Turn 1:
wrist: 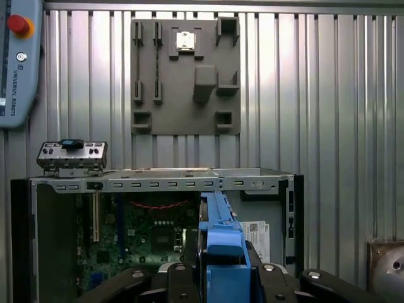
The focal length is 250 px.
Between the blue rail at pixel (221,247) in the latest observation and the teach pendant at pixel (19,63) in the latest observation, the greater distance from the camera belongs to the teach pendant.
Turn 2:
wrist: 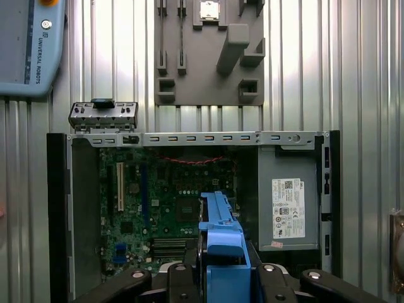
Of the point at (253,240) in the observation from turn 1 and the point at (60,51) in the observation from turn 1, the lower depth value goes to the point at (253,240) in the observation from turn 1.
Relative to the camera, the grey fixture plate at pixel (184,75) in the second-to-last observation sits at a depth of 46.7 centimetres.
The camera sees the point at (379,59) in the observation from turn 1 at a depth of 48.9 centimetres.
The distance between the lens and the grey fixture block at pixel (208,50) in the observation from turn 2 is 46.6 centimetres.
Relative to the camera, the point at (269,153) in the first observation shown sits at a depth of 48.0 centimetres.
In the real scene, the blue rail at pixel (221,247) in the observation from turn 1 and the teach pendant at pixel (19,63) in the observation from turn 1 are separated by 49.2 centimetres, point to point.
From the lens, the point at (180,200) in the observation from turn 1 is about 45.9 centimetres away.
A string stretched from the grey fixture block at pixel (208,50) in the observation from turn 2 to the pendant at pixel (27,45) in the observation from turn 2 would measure 31.6 centimetres.
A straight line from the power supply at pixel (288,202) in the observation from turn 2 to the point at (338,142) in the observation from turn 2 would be 9.7 centimetres long.
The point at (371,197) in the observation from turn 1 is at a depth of 48.8 centimetres.
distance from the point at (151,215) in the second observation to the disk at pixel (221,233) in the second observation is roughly 35.4 centimetres
